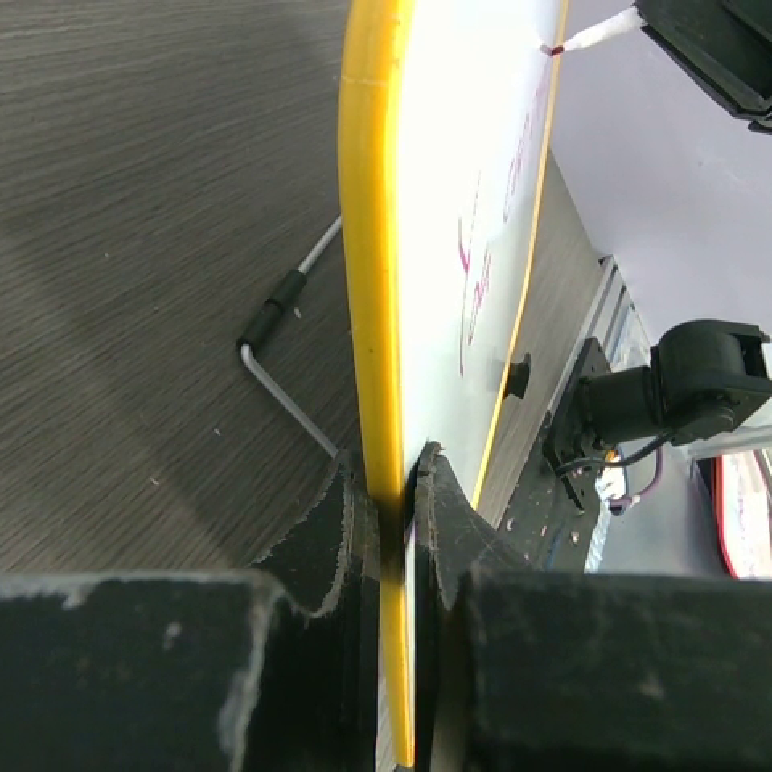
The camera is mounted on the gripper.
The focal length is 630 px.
**Gripper pointing at the marker with under 5 cm of offset from its axis?**
no

**The marker: how far in front of the fingers, along the direction the hand points, in centimetres? Round it.**
25 cm

